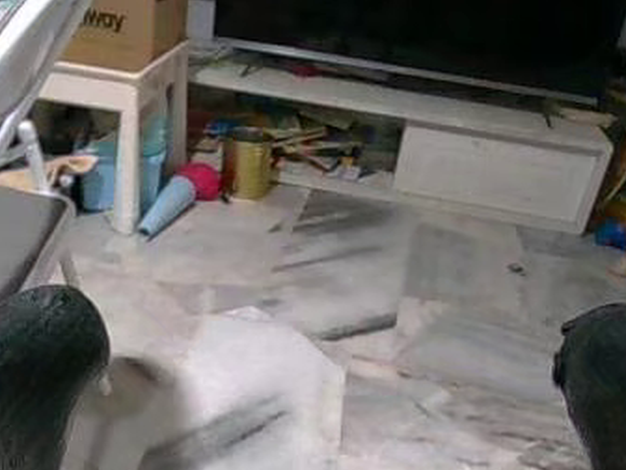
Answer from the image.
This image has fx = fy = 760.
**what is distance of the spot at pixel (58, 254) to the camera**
1021 millimeters

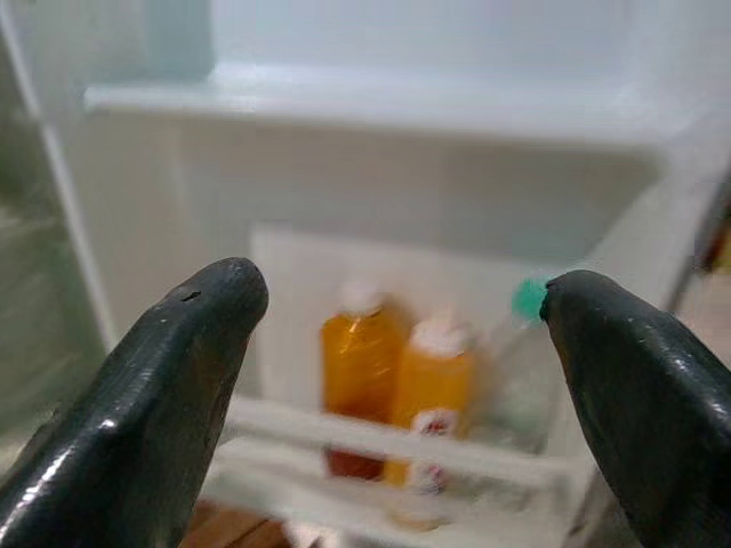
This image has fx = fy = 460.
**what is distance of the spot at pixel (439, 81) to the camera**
256 millimeters

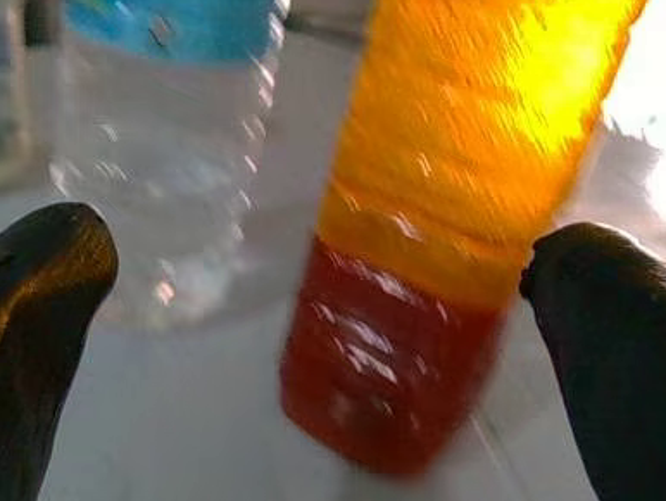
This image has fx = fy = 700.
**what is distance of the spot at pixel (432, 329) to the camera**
161 millimeters

